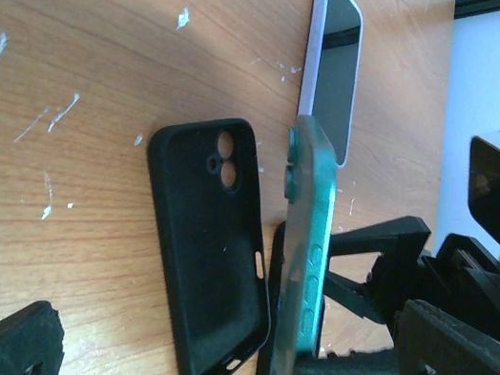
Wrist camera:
Judging sizes from this photo as if everything were the same distance away, would you underestimate or overestimate the size of the white-edged phone near <335, 62> relative to the teal phone near <308, 261>? -> underestimate
If you pull the white-edged phone near <335, 62> toward the centre of the photo, on which side of it are you, left or right? -> left
